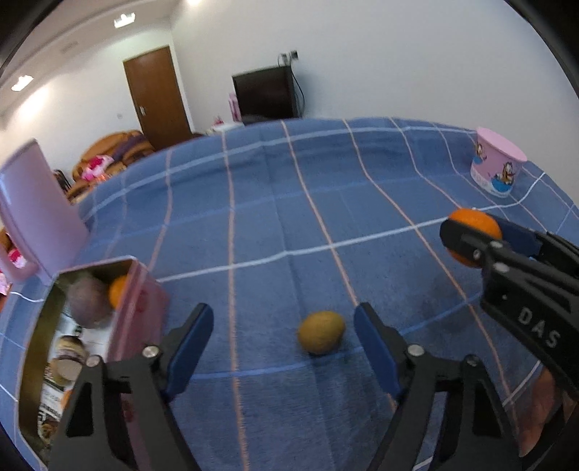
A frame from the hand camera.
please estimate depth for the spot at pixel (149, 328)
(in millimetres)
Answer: Roughly 132 mm.
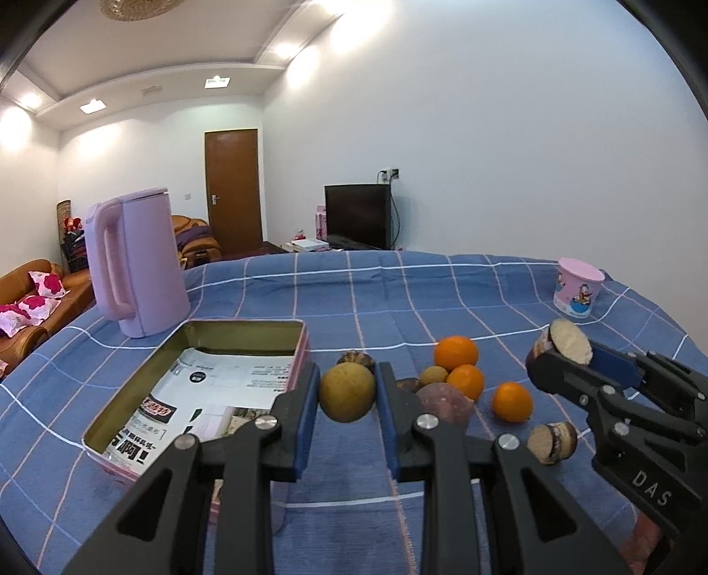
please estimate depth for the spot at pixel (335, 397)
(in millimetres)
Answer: Roughly 105 mm.
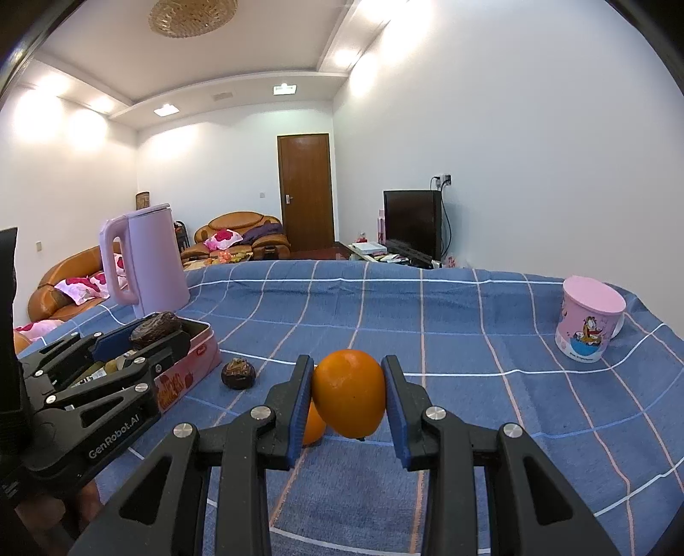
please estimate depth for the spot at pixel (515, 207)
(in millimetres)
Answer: Roughly 1025 mm.
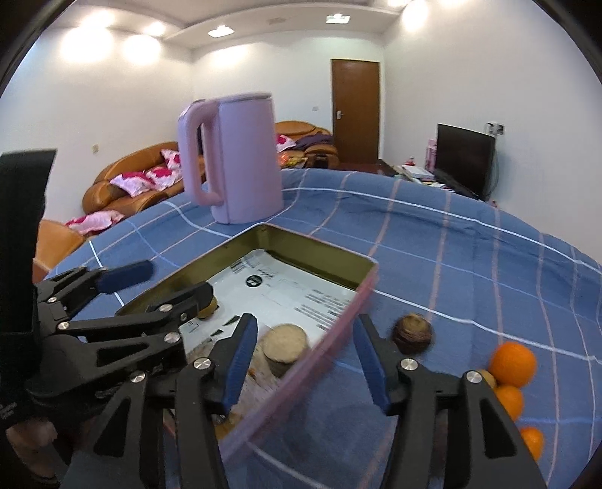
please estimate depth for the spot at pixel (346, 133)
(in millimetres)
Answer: Roughly 3708 mm.
